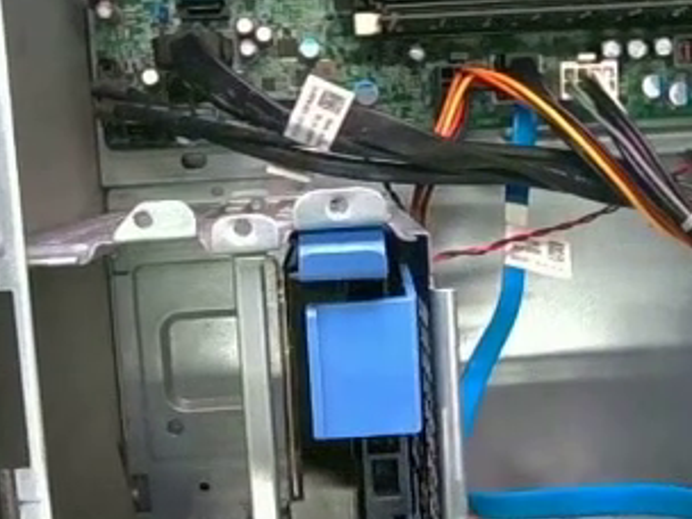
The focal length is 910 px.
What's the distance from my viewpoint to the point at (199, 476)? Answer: About 33.3 cm.
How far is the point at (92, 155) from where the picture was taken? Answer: About 30.4 cm.
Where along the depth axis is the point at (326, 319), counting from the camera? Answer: About 17.2 cm.
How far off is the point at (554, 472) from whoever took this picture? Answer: About 34.4 cm.
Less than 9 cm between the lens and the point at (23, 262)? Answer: No.
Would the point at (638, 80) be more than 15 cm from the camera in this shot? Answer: Yes.
